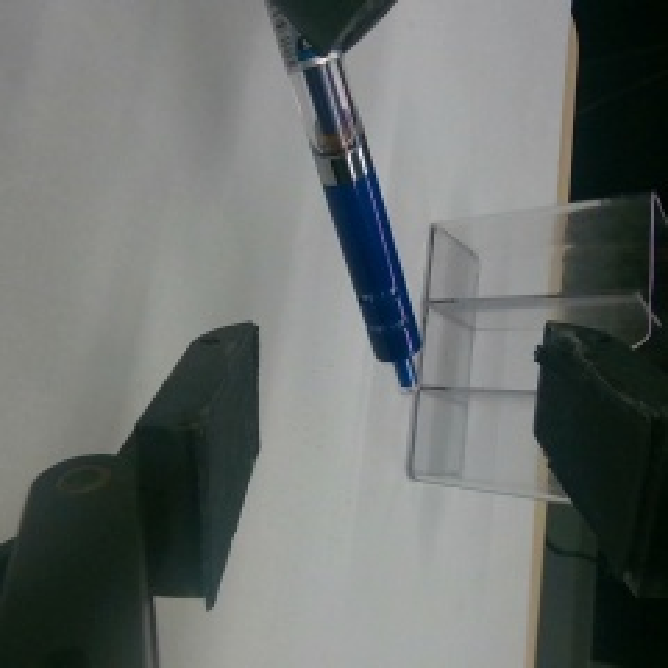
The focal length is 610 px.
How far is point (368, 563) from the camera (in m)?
0.252
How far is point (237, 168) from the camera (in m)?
0.193
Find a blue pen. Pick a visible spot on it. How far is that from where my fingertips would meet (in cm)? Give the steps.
Where the fingertips would meet: pixel (391, 379), depth ≈ 11.2 cm
Blue pen: pixel (313, 68), depth ≈ 11.2 cm
Forward = object depth - fingertip depth = 11.2 - 11.2 = 0.0 cm
Right of the fingertips ≈ -1.4 cm
Down from the fingertips ≈ -5.8 cm
Straight-line distance = √(forward² + right² + down²) = √(0.0² + (-1.4)² + (-5.8)²) = 6.0 cm
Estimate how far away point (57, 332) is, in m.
0.145
